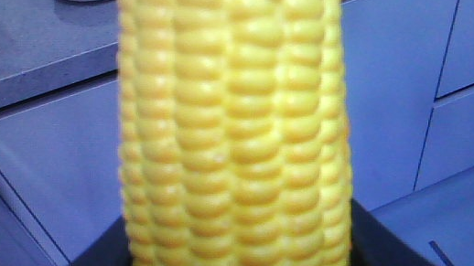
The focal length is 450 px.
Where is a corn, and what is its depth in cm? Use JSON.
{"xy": [236, 172], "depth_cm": 7.7}
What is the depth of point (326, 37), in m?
0.083
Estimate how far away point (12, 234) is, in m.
0.700
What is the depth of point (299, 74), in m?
0.078
